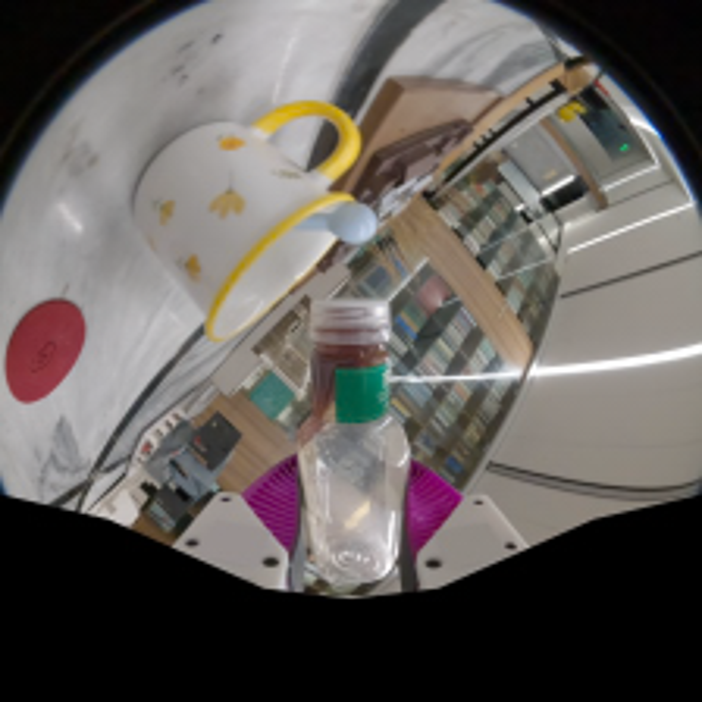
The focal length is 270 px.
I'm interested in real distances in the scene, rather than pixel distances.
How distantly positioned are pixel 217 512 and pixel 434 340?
2.89 m

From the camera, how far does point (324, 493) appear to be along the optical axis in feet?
0.37

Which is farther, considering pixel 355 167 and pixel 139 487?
pixel 139 487

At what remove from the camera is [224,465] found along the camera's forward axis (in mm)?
619

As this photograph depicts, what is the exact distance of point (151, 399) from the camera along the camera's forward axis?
0.37m

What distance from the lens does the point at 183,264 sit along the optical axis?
94 millimetres

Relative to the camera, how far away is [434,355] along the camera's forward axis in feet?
9.17

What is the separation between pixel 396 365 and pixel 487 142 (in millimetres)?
2152

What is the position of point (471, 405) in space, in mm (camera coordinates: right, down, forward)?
(1393, 645, 2923)

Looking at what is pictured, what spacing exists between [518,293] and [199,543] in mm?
4374

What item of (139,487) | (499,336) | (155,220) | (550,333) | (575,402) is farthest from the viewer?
(550,333)

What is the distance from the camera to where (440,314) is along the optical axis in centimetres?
288.2

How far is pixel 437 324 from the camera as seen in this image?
2.85 meters

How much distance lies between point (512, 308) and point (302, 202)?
13.237 ft

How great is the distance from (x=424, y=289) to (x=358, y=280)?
76.3 cm

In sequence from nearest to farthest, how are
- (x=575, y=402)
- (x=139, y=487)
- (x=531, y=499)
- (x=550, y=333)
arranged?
(x=139, y=487), (x=531, y=499), (x=575, y=402), (x=550, y=333)

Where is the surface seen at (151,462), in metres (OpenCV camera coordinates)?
(-0.537, 0.302, 0.538)

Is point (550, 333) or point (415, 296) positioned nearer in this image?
point (415, 296)

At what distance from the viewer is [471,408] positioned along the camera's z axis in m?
2.92

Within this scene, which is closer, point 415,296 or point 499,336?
point 415,296

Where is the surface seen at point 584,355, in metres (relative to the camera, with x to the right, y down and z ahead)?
(2.945, 0.070, 2.491)

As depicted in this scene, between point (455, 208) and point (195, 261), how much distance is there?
3983 millimetres

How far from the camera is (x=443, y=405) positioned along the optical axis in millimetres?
2778
